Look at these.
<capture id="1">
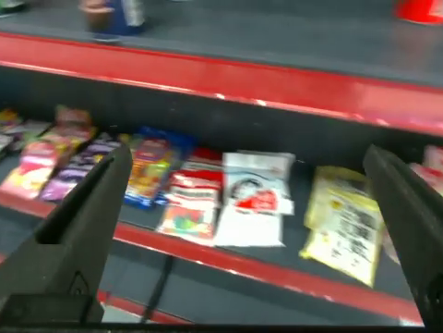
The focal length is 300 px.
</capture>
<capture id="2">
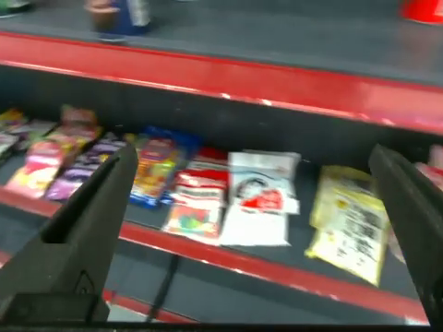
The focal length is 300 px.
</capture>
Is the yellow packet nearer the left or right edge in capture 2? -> right
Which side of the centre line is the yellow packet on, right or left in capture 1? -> right
